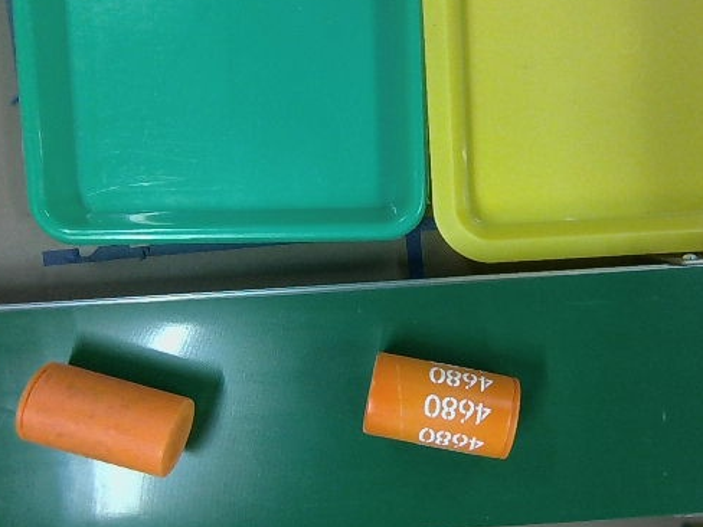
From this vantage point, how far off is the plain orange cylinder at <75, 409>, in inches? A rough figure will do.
15 in

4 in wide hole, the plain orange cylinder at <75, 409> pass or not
yes

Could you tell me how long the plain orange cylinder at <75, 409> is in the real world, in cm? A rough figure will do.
9 cm

